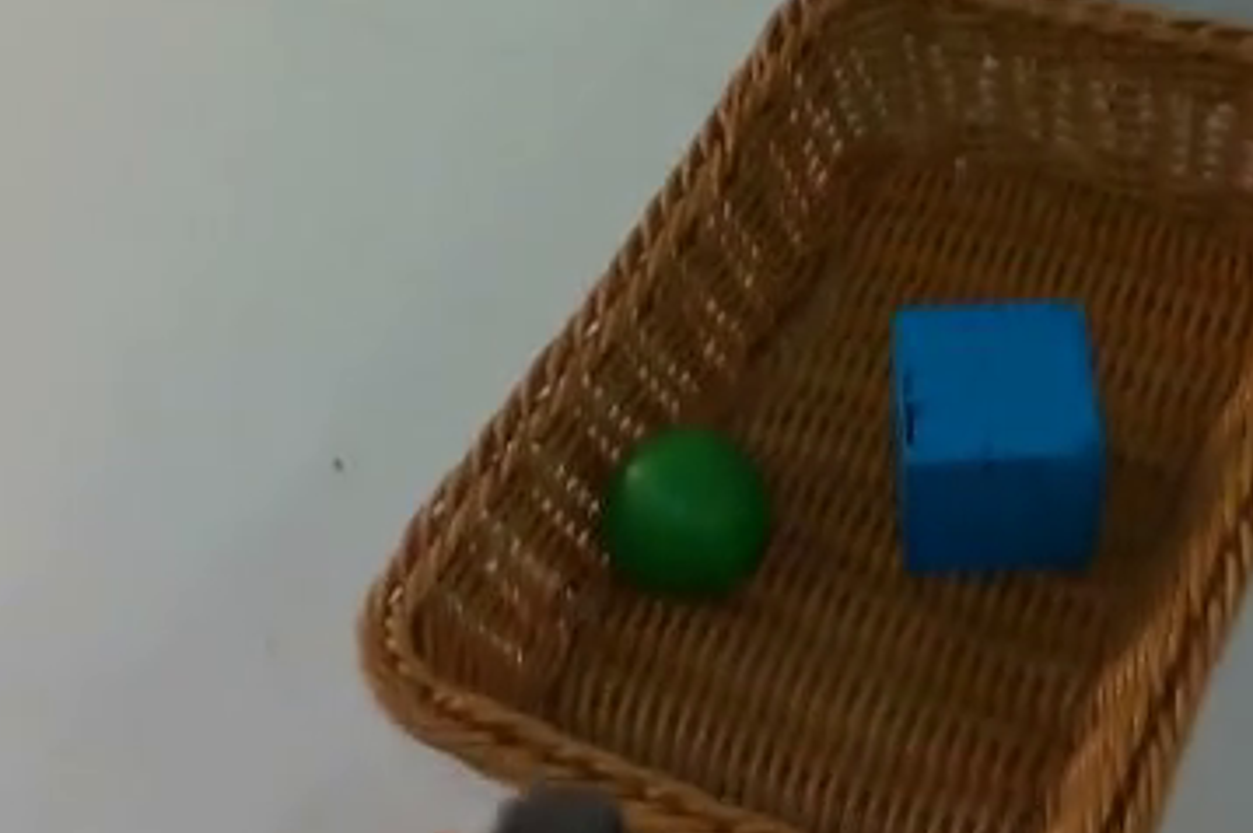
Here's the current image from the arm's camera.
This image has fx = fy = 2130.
- Ignore everything else; how wide is the blue cube?
1. 50 mm 2. 95 mm 3. 178 mm
- 1
- Quick check: width of the green ball?
1. 5 mm 2. 43 mm 3. 21 mm 4. 10 mm
- 2
